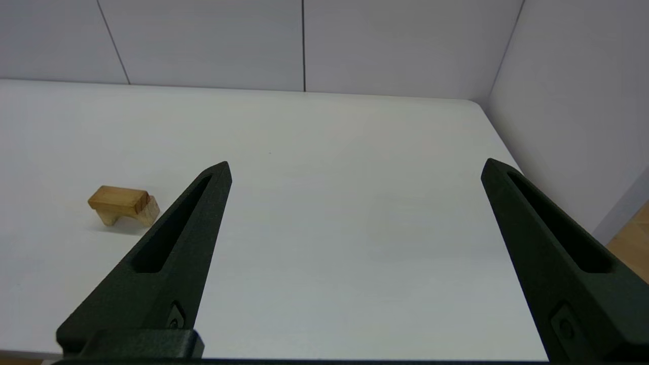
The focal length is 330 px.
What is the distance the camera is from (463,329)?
30.4 cm

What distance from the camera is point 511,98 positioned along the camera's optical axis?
1.983ft

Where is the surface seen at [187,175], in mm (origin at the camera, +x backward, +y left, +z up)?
(-477, 202, 13)

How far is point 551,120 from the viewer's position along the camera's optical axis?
0.482m

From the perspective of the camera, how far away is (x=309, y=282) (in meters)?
0.343

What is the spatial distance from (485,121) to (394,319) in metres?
0.463

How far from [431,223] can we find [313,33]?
0.430 metres

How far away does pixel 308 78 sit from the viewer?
0.685 m

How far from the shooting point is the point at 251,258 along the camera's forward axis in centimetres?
36.5

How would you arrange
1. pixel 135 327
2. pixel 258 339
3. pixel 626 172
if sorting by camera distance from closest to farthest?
1. pixel 135 327
2. pixel 258 339
3. pixel 626 172

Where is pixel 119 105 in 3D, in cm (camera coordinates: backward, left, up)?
(-64.7, 41.0, 15.8)

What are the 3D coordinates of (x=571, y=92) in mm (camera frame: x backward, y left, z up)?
(-446, -339, 127)

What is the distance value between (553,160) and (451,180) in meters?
0.151

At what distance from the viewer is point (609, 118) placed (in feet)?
1.247

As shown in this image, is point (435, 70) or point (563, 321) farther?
point (435, 70)

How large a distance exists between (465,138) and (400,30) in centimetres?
23.8

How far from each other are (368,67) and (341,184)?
0.315 metres

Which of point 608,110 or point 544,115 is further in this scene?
point 544,115

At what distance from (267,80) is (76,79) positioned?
0.427m

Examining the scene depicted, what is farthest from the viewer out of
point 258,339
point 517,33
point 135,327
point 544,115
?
point 517,33

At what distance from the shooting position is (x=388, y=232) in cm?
39.7

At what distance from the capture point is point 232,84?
70.0 centimetres

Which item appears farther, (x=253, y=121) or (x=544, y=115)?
(x=253, y=121)
